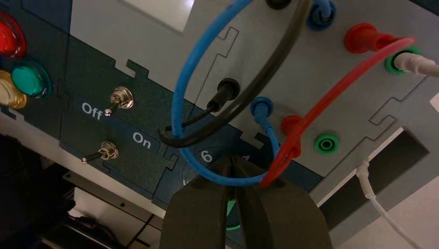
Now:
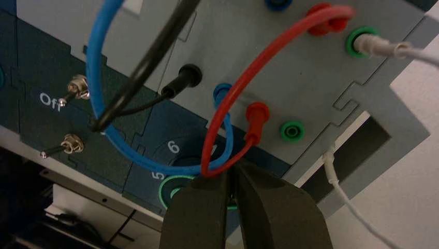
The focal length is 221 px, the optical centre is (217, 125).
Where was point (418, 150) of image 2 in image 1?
out of view
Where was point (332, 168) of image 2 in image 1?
[367, 182]
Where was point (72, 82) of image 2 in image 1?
[114, 93]
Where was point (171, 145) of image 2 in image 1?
[204, 154]
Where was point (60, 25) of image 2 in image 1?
[108, 41]
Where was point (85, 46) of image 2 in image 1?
[129, 61]
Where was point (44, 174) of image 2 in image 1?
[67, 177]
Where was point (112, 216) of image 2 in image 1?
[129, 221]
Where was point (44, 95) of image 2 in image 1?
[86, 105]
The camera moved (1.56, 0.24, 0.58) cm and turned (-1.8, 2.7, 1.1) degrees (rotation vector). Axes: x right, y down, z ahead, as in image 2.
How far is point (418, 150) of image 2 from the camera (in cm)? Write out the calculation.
In image 1: out of view, so can't triangulate
Depth ~ 20.6 cm
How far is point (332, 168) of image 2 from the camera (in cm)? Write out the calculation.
In image 1: (367, 182)
Lens distortion: small
With the camera's turn undone = (367, 182) rotated by (1.8, -2.7, -1.1) degrees = (352, 170)
Parallax in x = 352 - 332 = 20 px
Pixels from centre = 352 - 217 = 135 px
Depth = (focal length * move right - pixels from centre * move ahead) / parallax = (221 * 1.56 - 135 * 0.58) / 20 = (344.76 - 78.3) / 20 = 266.46 / 20 = 13.3 cm
